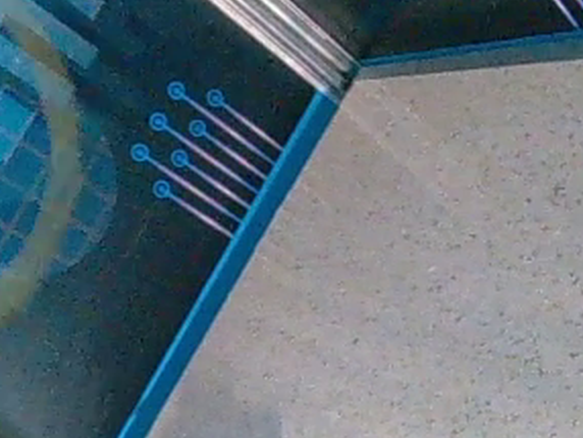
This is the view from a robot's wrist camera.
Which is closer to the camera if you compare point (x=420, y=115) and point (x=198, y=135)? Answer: point (x=420, y=115)
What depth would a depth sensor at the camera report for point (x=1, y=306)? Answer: 74.6 cm
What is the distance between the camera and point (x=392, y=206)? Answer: 65.2 cm
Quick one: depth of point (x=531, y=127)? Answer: 57.7 cm
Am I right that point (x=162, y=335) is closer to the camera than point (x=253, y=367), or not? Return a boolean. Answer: false
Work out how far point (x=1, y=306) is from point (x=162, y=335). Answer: 16.8 cm
